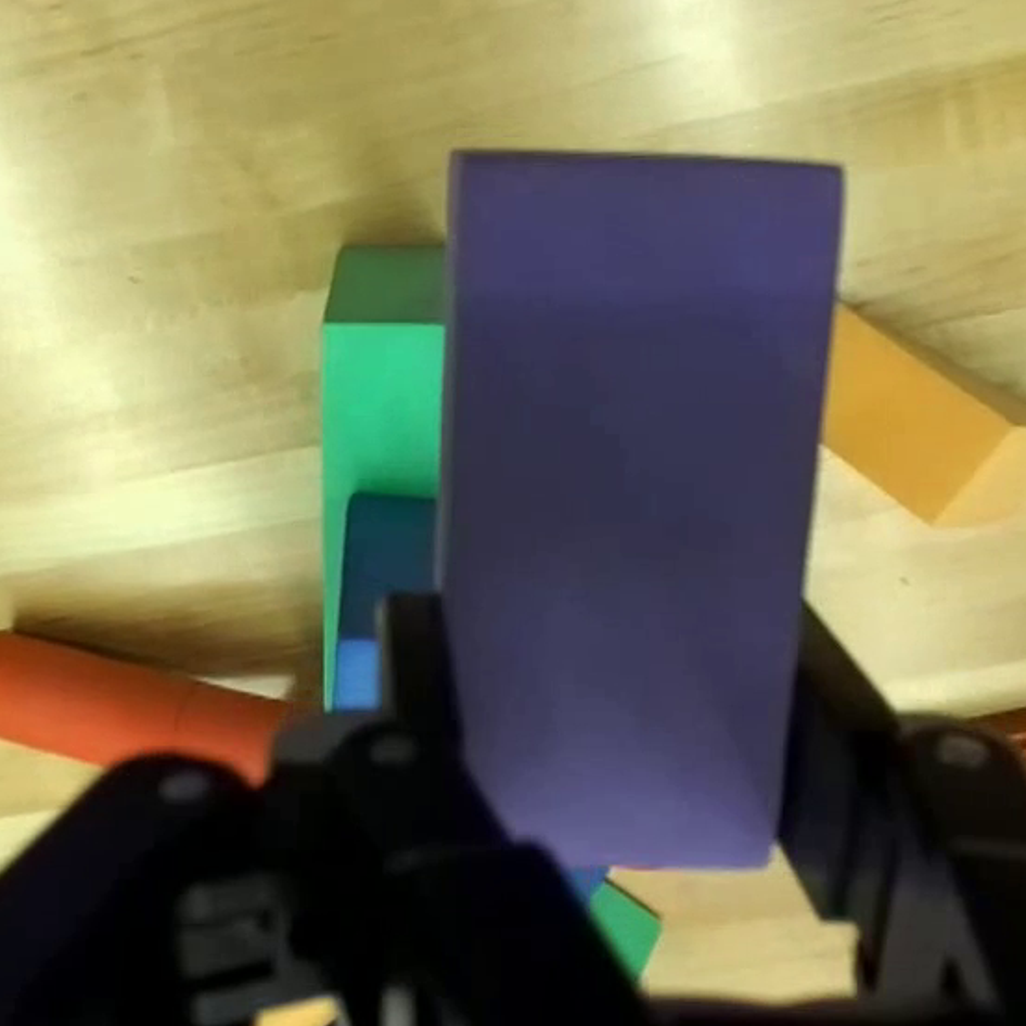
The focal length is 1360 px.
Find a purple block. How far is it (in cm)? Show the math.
Position in the image: (641, 410)
Edge pixels: (626, 867), (647, 158)
Size in pixels = √((647 − 626)² + (867 − 158)²) = 709 px
Actual size ≈ 7.4 cm
Depth = focal length × actual size / size in pixels = 1360 × 7.4 / 709 = 14.2 cm
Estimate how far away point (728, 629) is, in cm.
14.1
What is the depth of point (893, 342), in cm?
40.9
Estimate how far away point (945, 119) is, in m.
0.398
